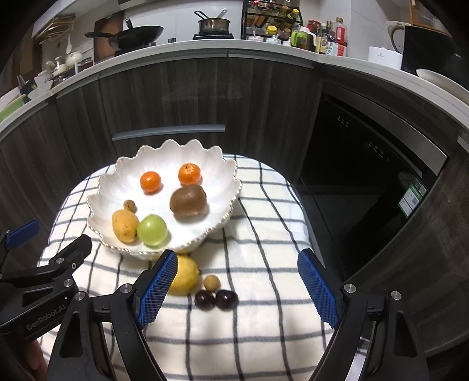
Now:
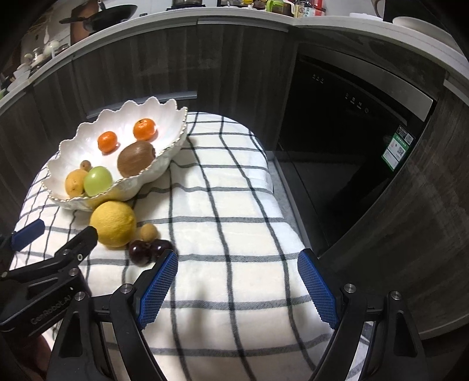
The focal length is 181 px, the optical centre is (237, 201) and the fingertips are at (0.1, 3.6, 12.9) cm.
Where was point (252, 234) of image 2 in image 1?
[297, 282]
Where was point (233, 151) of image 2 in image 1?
[275, 203]
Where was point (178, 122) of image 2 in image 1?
[226, 174]
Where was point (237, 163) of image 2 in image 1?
[280, 217]
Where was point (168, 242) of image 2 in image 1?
[232, 292]
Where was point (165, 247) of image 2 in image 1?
[230, 297]
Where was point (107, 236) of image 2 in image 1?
[176, 287]
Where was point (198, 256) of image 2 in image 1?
[255, 301]
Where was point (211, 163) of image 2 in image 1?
[257, 215]
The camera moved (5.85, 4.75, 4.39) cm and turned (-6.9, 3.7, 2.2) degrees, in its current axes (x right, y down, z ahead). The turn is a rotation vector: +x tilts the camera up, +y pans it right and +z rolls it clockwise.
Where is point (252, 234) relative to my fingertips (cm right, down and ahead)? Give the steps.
In image 1: (297, 282)
Lens distortion: too large to triangulate
Depth by eye: about 21.4 cm
Right of the camera = (x - centre x) * depth / focal length = (252 - 237) * 21.4 / 181 = 1.8 cm
Down from the camera = (y - centre y) * depth / focal length = (234 - 201) * 21.4 / 181 = 3.9 cm
From the fingertips = (right, down, depth) - fingertips = (1.8, 3.9, 21.4) - (0.1, 3.6, 12.9) = (1.7, 0.3, 8.5) cm
Would closing now pinch that exact spot? no
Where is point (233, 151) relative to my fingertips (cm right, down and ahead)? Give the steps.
In image 1: (275, 203)
Lens distortion: small
Corrected for the turn = (275, 203) rotated by (6.9, -3.7, -2.2) degrees = (263, 180)
Parallax in x = 263 - 233 = 30 px
Pixels from centre = 263 - 237 = 26 px
Depth = (focal length * move right - pixels from centre * move ahead) / parallax = (181 * 5.85 - 26 * 4.39) / 30 = (1058.85 - 114.14) / 30 = 944.71 / 30 = 31.5 cm
Right of the camera: about -0.7 cm
Down from the camera: about -9.0 cm
From the fingertips = (right, down, depth) - fingertips = (-0.7, -9.0, 31.5) - (0.1, 3.6, 12.9) = (-0.8, -12.6, 18.6) cm
Would closing now pinch that exact spot? no
